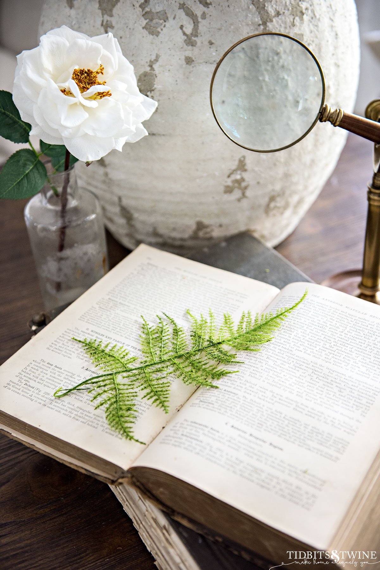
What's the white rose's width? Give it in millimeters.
Roughly 103 mm.
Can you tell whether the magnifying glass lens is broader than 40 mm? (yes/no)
yes
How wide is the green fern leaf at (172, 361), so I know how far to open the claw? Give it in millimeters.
The green fern leaf at (172, 361): about 72 mm.
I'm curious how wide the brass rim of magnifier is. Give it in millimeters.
Somewhere near 90 mm.
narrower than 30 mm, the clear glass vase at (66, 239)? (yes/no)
no
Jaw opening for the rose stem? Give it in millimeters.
Somewhere near 4 mm.
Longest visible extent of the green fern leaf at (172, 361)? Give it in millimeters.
About 194 mm, I think.
